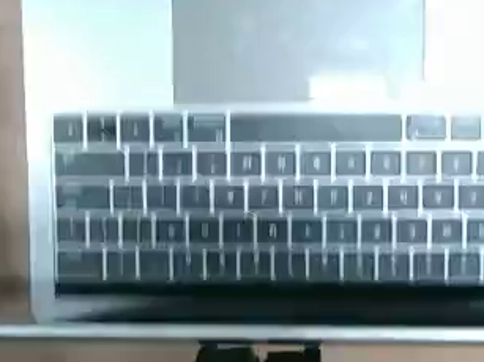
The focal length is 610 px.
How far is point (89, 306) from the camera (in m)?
0.346
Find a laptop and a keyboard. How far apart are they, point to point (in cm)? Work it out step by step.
Laptop: pixel (330, 129), depth ≈ 33.1 cm
Keyboard: pixel (169, 197), depth ≈ 33.9 cm
Difference across the image ≈ 9.6 cm
Depth difference = 33.9 - 33.1 = 0.8 cm
Total distance = √(difference across the image² + depth difference²) = √(9.6² + 0.8²) = 9.6 cm
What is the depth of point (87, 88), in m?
0.338
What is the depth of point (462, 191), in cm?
32.9
